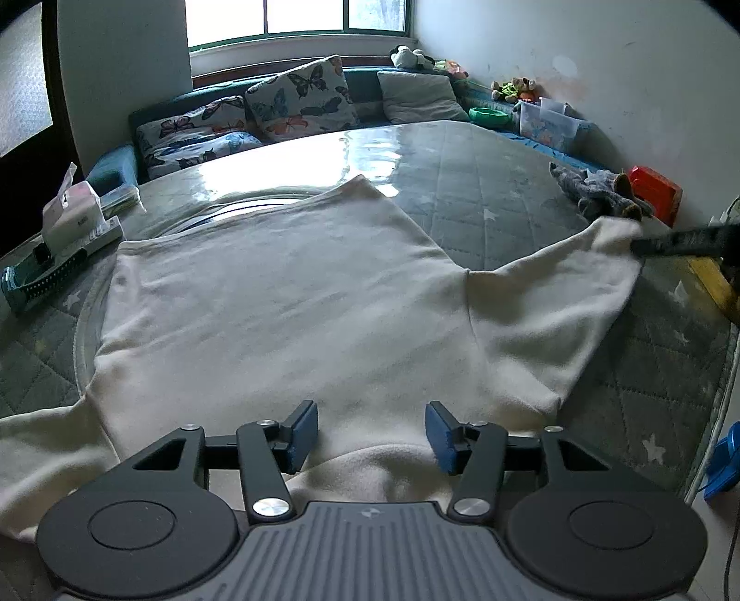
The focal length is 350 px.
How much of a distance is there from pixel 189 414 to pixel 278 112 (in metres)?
1.967

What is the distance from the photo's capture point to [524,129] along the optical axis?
1.793m

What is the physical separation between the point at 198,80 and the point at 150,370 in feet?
7.520

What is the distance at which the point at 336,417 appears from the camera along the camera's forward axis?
0.164 metres

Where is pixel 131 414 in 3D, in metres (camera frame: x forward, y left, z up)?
(0.164, 0.145, -0.054)

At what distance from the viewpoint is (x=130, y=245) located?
0.284 m

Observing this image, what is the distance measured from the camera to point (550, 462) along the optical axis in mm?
70

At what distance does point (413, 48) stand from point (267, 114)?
1.904 meters

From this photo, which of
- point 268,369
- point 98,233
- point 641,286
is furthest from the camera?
point 98,233

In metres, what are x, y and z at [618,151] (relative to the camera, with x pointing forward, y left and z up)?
(1.465, -1.489, 1.053)

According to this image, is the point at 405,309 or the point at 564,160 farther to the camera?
the point at 564,160

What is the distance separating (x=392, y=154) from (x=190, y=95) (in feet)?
5.611

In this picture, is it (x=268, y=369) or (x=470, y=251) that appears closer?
(x=268, y=369)

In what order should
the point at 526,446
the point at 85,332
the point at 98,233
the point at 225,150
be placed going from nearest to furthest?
the point at 526,446, the point at 85,332, the point at 98,233, the point at 225,150

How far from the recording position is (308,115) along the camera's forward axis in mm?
1687

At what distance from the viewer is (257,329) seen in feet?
0.725

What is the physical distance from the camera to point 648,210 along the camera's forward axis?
39.8 centimetres

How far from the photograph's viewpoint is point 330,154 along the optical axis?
0.478m

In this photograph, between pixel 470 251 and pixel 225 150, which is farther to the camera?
pixel 225 150

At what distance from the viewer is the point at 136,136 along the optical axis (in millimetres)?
1313

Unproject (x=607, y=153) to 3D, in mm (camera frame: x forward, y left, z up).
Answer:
(1539, -1453, 1060)

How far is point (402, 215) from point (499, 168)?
0.264 metres

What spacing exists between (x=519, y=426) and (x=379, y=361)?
85 mm
